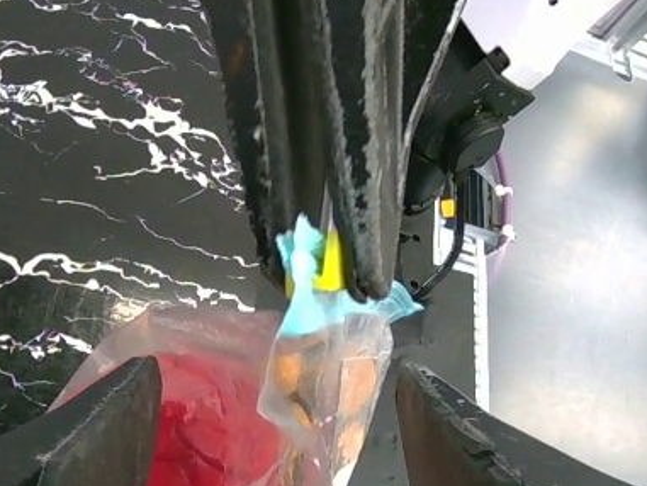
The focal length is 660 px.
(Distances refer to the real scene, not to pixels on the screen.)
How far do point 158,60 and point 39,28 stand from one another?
8.7 cm

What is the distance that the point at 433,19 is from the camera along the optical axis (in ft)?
0.385

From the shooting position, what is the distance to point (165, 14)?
53.5 centimetres

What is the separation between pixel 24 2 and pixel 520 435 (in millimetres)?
505

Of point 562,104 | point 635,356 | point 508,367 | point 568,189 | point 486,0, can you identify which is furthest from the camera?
point 562,104

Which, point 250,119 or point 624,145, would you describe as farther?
point 624,145

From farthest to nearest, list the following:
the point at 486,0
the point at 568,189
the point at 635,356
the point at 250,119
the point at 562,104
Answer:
the point at 562,104 → the point at 568,189 → the point at 635,356 → the point at 486,0 → the point at 250,119

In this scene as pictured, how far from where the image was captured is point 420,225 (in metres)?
0.503

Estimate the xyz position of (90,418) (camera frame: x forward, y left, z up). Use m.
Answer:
(0.099, 0.036, -0.027)

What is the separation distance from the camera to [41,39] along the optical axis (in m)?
0.478

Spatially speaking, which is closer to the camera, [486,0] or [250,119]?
[250,119]

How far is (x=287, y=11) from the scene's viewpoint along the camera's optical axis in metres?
0.087

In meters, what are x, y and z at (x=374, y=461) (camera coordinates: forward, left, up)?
(0.400, -0.031, -0.134)

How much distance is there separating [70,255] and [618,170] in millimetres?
501

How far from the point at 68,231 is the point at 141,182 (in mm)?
63

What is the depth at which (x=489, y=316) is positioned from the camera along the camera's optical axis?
49.4 centimetres

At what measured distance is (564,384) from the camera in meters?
0.487

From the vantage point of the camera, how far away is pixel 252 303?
0.429 meters

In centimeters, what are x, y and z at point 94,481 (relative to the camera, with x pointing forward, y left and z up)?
(9.4, 3.4, -3.5)

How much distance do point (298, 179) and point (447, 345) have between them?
391mm

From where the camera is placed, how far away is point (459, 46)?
396 mm

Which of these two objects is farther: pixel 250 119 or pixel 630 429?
pixel 630 429

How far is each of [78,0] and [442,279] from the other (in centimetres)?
34.7
